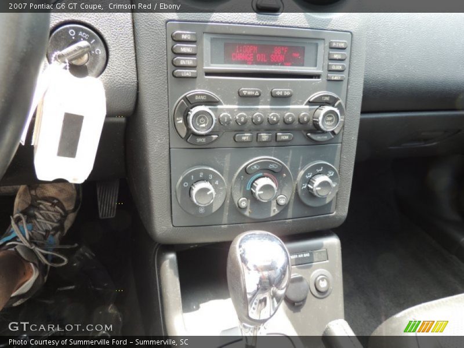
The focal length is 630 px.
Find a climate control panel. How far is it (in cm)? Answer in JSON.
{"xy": [253, 184], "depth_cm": 67.7}
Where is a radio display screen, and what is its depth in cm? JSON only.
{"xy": [263, 53], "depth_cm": 65.7}
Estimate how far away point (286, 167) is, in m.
0.69
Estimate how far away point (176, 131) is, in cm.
64.7
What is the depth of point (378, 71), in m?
0.79
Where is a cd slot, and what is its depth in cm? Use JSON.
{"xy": [265, 75], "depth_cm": 66.4}
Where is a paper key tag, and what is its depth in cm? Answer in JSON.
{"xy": [69, 127], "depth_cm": 56.3}
